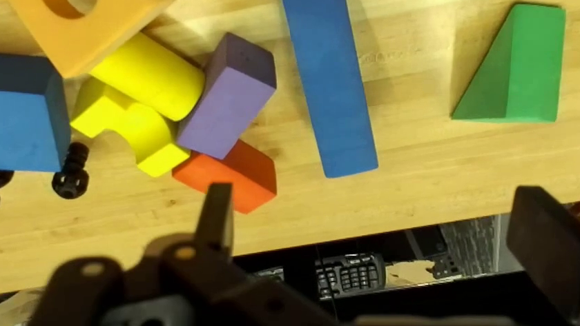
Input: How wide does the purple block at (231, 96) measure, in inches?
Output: 1.5
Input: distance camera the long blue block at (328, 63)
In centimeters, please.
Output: 30.8
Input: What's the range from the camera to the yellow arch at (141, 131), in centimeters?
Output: 35.2
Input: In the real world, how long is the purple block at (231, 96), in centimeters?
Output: 8.3
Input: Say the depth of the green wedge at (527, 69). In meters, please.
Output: 0.324
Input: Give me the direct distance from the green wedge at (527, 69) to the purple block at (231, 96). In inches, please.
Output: 7.5
